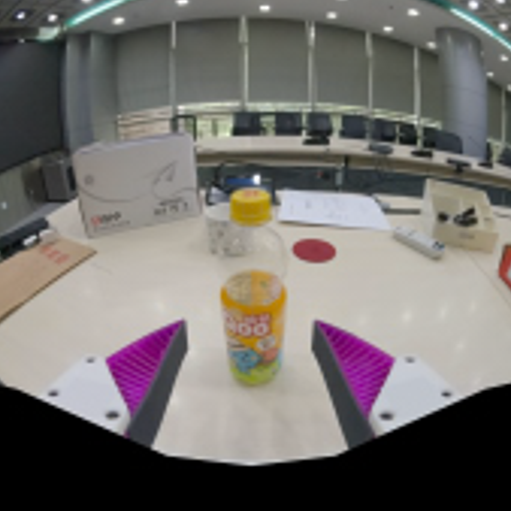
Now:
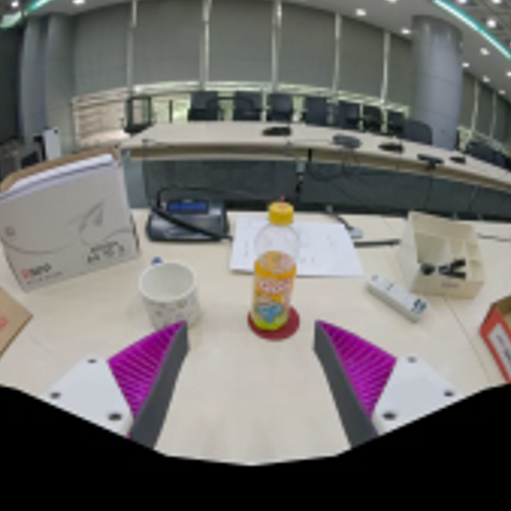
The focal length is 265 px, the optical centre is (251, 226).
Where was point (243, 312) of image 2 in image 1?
[288, 245]
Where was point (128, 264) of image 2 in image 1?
[189, 220]
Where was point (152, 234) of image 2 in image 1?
[211, 200]
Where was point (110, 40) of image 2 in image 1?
[152, 60]
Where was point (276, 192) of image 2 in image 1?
hidden
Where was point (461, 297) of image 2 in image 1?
[479, 250]
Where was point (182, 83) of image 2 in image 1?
[225, 103]
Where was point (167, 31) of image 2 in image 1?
[207, 53]
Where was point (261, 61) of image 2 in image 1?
[299, 82]
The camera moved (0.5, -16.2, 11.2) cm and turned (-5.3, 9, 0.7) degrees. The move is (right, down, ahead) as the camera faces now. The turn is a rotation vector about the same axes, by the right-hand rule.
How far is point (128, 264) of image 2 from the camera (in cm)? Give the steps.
Same point in image 1: (189, 220)
Lens distortion: too large to triangulate
Depth ≈ 54.1 cm
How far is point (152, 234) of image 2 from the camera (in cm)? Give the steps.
Same point in image 1: (211, 200)
Lens distortion: small
Corrected for the turn = (211, 200) rotated by (5.3, -9, -0.7) degrees = (166, 174)
Parallax in y = 174 - 234 = -60 px
Pixels from centre = 174 - 226 = -52 px
Depth = (focal length · move down - pixels from centre · move ahead) / parallax = (265 · (-16.2) - (-52) · 11.2) / (-60) = (-4293 - (-582.4)) / (-60) = -3710.6 / (-60) = 61.8 cm
